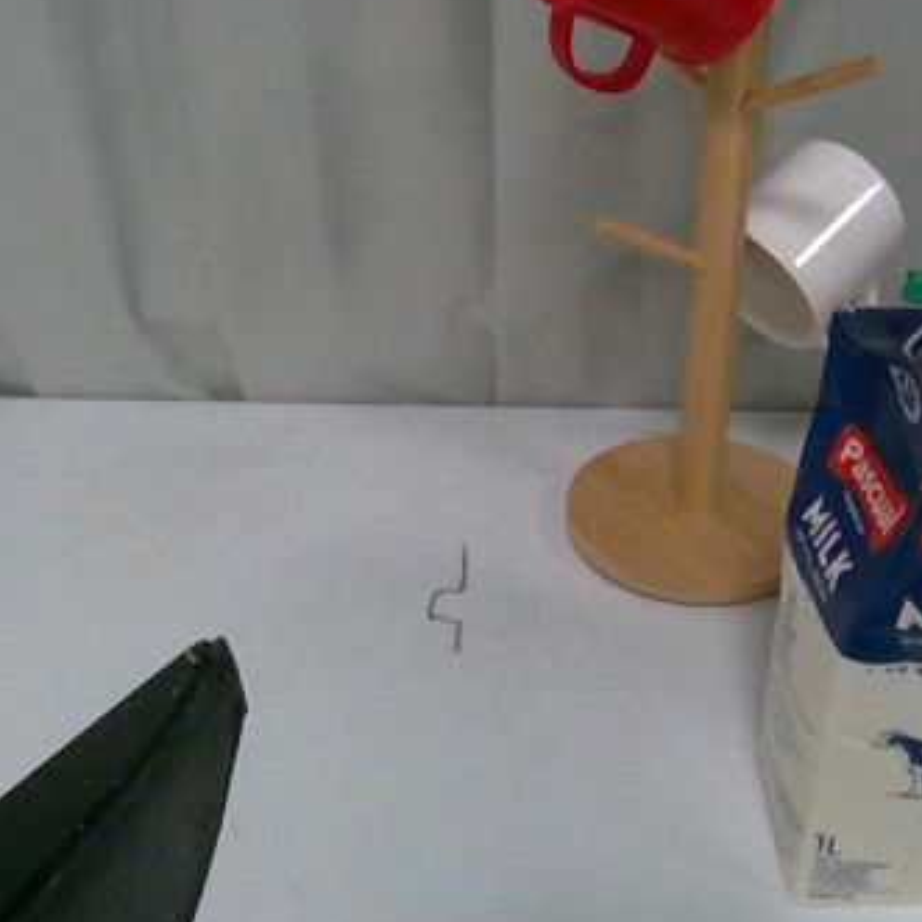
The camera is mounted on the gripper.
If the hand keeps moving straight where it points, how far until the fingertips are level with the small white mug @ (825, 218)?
15 inches.
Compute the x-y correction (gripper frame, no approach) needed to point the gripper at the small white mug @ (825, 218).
4 inches right, then 4 inches down.
